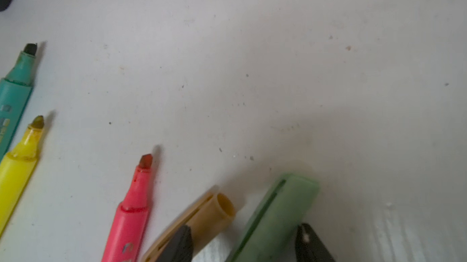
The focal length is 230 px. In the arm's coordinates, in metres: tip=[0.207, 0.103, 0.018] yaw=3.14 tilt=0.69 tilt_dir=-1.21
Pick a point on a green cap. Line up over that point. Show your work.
Green cap: pixel (270, 238)
Where the gripper would land: (244, 235)
Error right in the picture ≈ 0.012 m
Error up in the picture ≈ 0.001 m
Picture right, in the arm's axes = (cos(yaw), sin(yaw)) = (cos(3.14), sin(3.14)) = (-1.000, 0.002)
Picture up, in the arm's axes = (-sin(yaw), cos(yaw)) = (-0.002, -1.000)
Move = error right × picture right + error up × picture up = 0.012 × (-1.000, 0.002) + 0.001 × (-0.002, -1.000) = (-0.012, -0.001) m
New position = tip + move = (0.207, 0.103) + (-0.012, -0.001) = (0.195, 0.102) m
Length of the move = √((-0.012)² + (-0.001)²) = 0.012 m
Already lined up (within 0.02 m)? 0.012 < 0.02, so yes
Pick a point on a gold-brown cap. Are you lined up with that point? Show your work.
Gold-brown cap: pixel (211, 221)
Where the gripper would land: (244, 235)
Error right in the picture ≈ -0.013 m
Error up in the picture ≈ 0.005 m
Picture right, in the arm's axes = (cos(yaw), sin(yaw)) = (cos(3.14), sin(3.14)) = (-1.000, 0.002)
Picture up, in the arm's axes = (-sin(yaw), cos(yaw)) = (-0.002, -1.000)
Move = error right × picture right + error up × picture up = -0.013 × (-1.000, 0.002) + 0.005 × (-0.002, -1.000) = (0.013, -0.005) m
New position = tip + move = (0.207, 0.103) + (0.013, -0.005) = (0.220, 0.098) m
Length of the move = √(0.013² + (-0.005)²) = 0.014 m
Lined up (within 0.02 m)? 0.014 < 0.02, so yes
